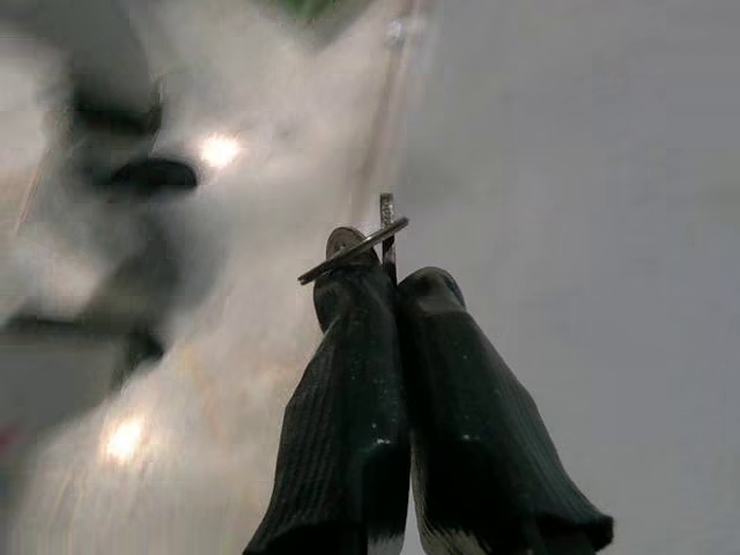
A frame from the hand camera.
How far is point (370, 394) from me, looking through this camera?
(A) 2.3 inches
(B) 1.5 inches

(A)

Please report the distance between the lens and point (481, 361).
(A) 5.9 inches
(B) 8.9 inches
(C) 3.8 inches
(D) 2.5 inches

(D)

Of point (428, 283) and point (362, 74), which one is farther from the camera?
(A) point (428, 283)
(B) point (362, 74)

(B)

Please estimate how far point (426, 323) lies from point (428, 283).

0.7 inches.

What distance separates point (390, 538) from the camera?
(A) 2.5 inches
(B) 1.6 inches
(C) 1.1 inches
(D) 3.7 inches

(A)

What is the depth value of point (369, 377)?
(A) 4.1 inches
(B) 7.1 inches
(C) 2.4 inches

(C)

What's the camera's distance to point (426, 323)?
(A) 0.7 inches
(B) 2.8 inches
(C) 1.4 inches
(D) 0.4 inches

(B)

